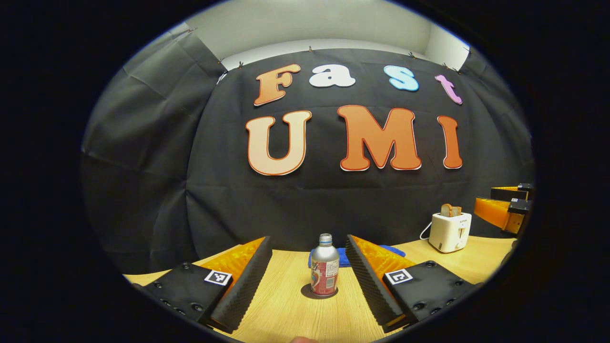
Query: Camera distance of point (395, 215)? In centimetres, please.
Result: 53.2 cm
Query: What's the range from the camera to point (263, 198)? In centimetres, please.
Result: 60.8 cm
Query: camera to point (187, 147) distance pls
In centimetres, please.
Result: 60.7 cm
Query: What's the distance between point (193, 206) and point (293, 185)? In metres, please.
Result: 0.504 m
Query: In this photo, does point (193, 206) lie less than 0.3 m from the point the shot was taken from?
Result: no
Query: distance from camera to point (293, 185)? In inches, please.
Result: 23.3 in
